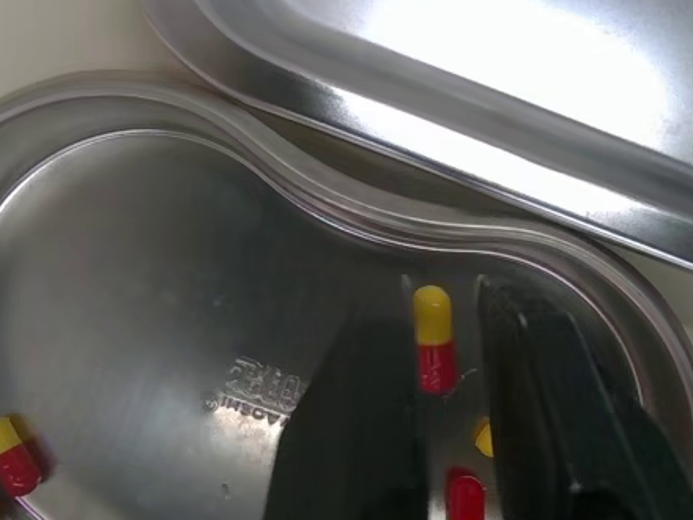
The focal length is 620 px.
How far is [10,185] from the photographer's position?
14.8 centimetres

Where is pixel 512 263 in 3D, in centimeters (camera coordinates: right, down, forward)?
(3.7, 0.1, 13.5)

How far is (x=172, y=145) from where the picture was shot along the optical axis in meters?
0.147

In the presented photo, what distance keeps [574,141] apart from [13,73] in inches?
5.53

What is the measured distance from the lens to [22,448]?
5.99 inches

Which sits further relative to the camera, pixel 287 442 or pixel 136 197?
pixel 136 197

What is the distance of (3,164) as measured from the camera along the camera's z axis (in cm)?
14.4

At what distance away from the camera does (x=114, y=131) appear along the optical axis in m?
0.146

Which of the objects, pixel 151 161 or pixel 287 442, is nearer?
pixel 287 442

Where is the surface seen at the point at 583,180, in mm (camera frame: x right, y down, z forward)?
(49, -16, 125)

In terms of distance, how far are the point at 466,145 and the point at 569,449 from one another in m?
0.079

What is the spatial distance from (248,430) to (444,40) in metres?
0.105

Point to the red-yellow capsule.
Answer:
(432,341)

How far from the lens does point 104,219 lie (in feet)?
0.493

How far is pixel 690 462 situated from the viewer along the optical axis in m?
0.121

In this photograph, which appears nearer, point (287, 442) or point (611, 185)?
point (287, 442)

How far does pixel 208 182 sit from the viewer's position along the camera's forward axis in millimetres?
148
